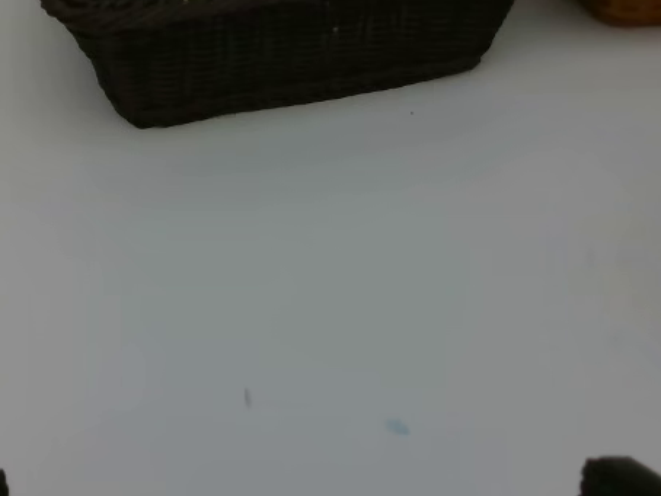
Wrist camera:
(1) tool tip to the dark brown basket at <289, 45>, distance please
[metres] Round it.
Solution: ~0.40 meters
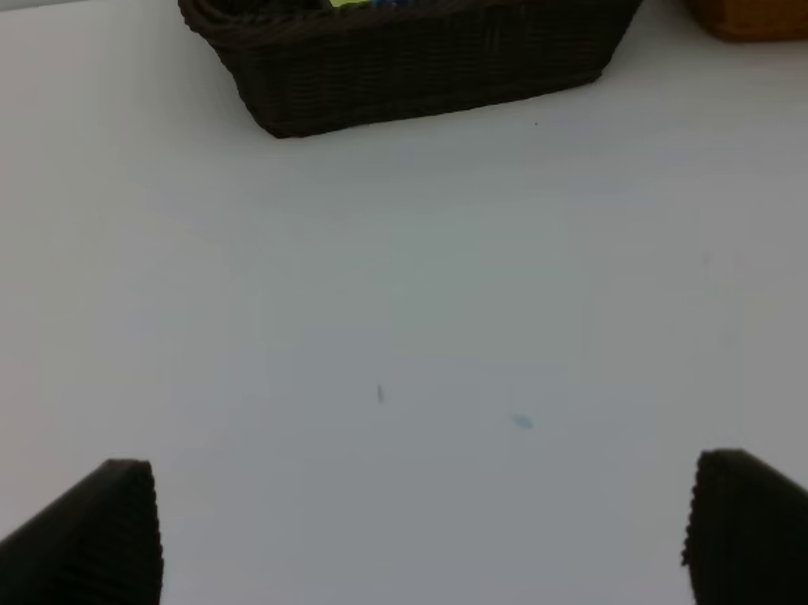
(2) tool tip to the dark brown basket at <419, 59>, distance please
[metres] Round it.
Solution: ~0.40 meters
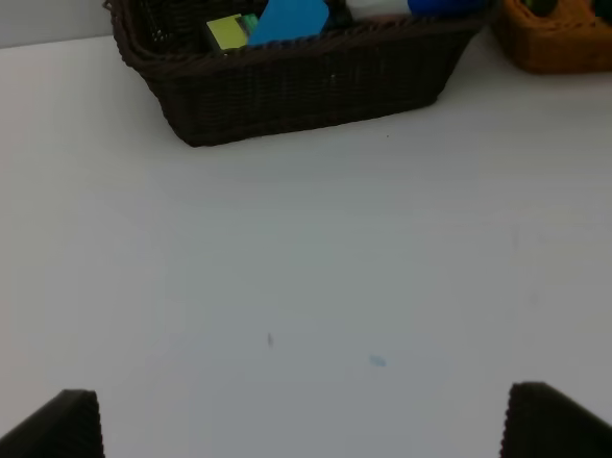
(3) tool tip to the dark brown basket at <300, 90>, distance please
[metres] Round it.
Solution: ~0.40 meters
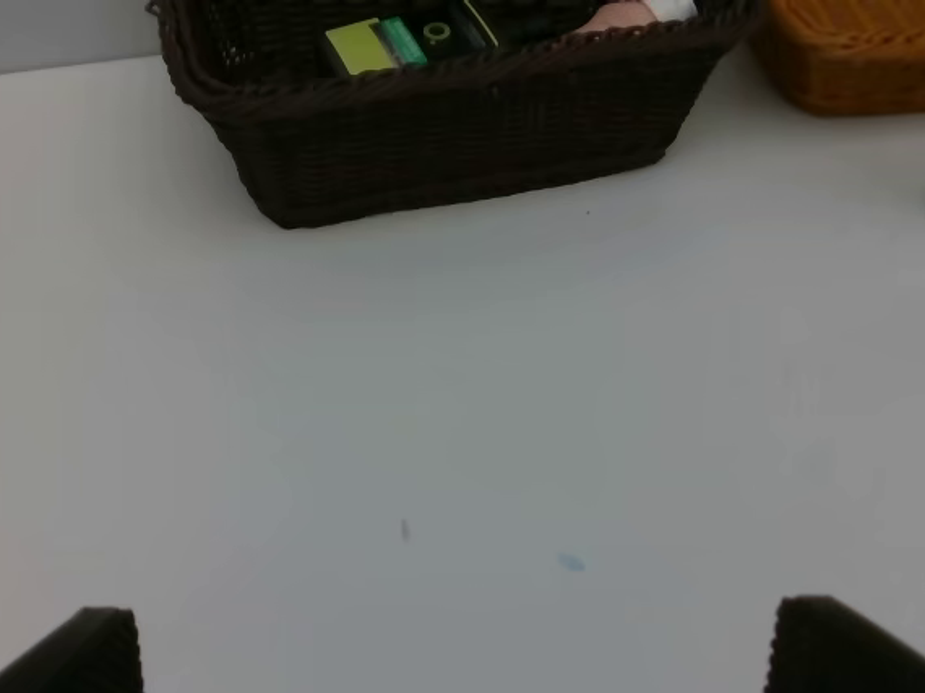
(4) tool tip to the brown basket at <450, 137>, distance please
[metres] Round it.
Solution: ~0.40 meters
